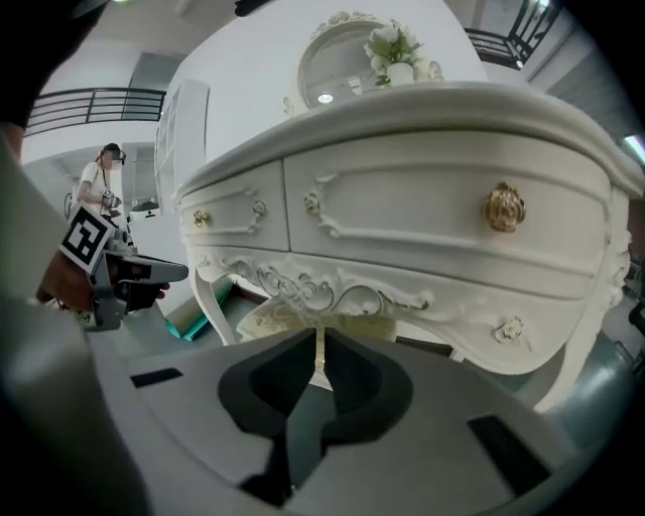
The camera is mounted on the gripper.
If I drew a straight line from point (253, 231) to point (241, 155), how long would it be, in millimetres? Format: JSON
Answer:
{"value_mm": 106}
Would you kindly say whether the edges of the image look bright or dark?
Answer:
The corners of the image are darkened, mostly to black.
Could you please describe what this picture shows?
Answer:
A wide-angle view past a gripper's dark jaws shows an ornate white dressing table with drawers, a mirror and white flowers on top, while a person wearing a cap stands in the background on the left.
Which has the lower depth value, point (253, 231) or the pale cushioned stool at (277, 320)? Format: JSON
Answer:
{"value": "point (253, 231)"}
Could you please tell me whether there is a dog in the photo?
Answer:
No, there is no dog in view.
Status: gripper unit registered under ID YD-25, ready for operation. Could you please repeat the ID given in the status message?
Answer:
The ID given is YD-25.
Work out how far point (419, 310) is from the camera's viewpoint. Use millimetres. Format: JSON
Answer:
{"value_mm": 119}
